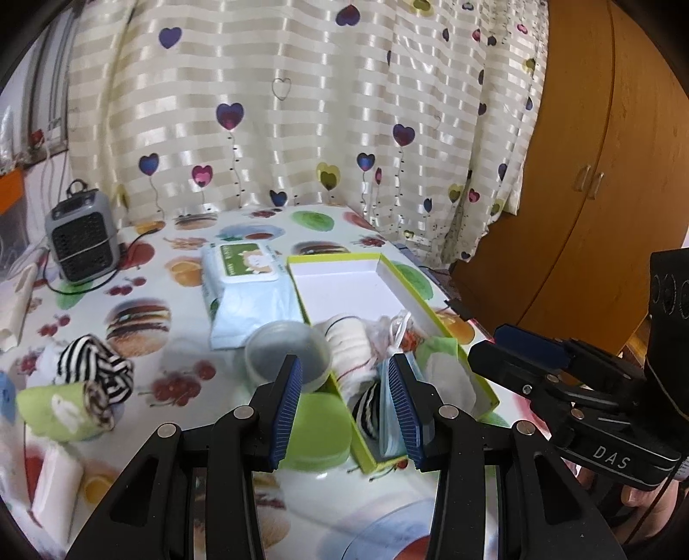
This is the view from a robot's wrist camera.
Please report the distance between the lens and the blue face mask near (388, 418).
Answer: I'd estimate 0.184 metres.
With the green lid near (319, 435) as zero, what's the depth of the lime-green box near (345, 289)?
Answer: by 0.223 metres
Pixel (219, 207) vs the rolled white towel near (349, 345), which is nearer the lens?
Answer: The nearer one is the rolled white towel near (349, 345).
